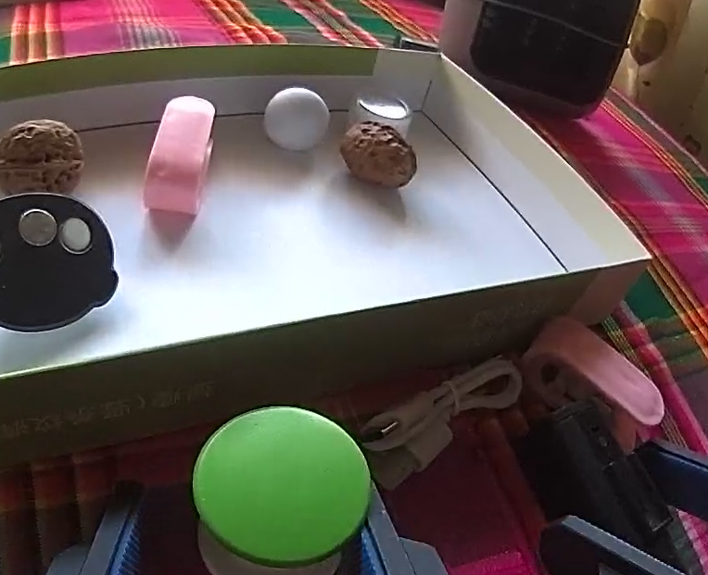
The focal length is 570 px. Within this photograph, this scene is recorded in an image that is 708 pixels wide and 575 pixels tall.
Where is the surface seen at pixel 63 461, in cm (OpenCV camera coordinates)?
(-6.9, 4.1, 11.9)

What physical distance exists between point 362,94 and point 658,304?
16.3 centimetres

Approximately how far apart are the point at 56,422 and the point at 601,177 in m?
0.309

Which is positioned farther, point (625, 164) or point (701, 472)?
point (625, 164)

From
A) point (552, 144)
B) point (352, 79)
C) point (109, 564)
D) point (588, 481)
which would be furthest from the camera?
point (552, 144)

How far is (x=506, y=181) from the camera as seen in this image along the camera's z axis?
0.816 ft

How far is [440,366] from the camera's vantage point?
0.169 m

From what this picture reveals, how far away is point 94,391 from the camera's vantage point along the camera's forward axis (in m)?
0.106

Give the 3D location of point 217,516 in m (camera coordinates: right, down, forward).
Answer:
(-0.023, 0.041, 0.093)

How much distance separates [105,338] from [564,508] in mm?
136

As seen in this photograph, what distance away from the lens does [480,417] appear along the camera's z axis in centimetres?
16.4

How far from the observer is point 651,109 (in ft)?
1.706

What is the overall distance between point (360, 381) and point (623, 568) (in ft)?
0.281

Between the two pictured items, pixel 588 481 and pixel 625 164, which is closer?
pixel 588 481

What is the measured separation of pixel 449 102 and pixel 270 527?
0.229 meters

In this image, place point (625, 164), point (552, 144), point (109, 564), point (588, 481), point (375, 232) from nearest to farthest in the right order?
1. point (109, 564)
2. point (588, 481)
3. point (375, 232)
4. point (552, 144)
5. point (625, 164)

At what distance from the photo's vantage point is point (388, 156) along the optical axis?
21.2 centimetres

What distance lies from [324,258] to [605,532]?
12.1cm

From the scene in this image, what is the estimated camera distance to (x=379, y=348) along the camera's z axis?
0.145 meters

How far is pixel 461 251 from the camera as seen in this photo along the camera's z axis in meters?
0.214

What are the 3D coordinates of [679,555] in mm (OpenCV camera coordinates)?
(111, 80, 149)

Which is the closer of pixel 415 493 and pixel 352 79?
pixel 415 493

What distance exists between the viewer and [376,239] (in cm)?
20.6
